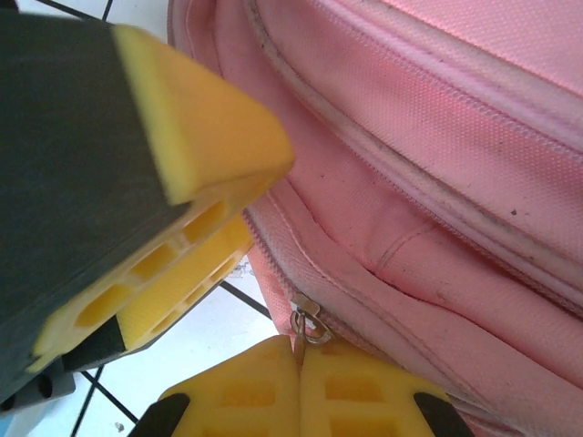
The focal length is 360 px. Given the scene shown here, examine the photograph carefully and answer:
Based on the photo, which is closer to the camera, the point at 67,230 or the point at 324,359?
the point at 67,230

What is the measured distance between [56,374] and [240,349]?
9.6cm

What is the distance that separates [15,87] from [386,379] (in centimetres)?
7.6

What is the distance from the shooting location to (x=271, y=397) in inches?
2.51

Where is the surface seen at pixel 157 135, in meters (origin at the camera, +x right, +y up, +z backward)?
(-0.020, 0.013, -0.054)

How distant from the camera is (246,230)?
11.1cm

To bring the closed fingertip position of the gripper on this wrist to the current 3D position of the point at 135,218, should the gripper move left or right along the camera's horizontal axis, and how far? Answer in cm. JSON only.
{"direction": "left", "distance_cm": 2.3}

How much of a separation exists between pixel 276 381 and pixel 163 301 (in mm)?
49

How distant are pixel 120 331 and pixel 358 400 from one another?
0.220 ft

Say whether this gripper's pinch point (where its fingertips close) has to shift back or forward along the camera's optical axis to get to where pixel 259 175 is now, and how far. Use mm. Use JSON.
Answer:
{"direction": "back", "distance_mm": 22}

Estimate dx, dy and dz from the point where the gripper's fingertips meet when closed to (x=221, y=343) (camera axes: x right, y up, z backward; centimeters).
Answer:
(-3.8, -2.8, -9.3)

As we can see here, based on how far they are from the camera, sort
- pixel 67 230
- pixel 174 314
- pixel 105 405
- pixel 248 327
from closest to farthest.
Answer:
pixel 67 230 → pixel 174 314 → pixel 248 327 → pixel 105 405

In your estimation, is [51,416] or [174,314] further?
[51,416]

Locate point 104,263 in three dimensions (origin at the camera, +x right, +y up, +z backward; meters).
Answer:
(-0.025, -0.005, -0.048)

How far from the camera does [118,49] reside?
2.23 inches

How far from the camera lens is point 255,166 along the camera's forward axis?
0.069 meters

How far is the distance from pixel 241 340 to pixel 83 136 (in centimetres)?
14.9

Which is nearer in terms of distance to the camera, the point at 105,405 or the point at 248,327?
the point at 248,327

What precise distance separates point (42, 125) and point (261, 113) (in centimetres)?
4.2

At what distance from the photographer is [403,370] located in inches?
2.76

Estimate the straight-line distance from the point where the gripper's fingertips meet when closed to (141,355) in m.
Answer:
0.149

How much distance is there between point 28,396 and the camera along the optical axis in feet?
0.272

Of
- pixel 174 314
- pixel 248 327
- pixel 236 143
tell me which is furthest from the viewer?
pixel 248 327

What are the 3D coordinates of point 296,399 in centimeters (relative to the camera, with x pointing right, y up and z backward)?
(0.1, -3.0, -6.1)

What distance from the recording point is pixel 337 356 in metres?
0.077

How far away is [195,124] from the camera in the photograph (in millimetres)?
60

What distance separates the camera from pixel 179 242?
2.66 inches
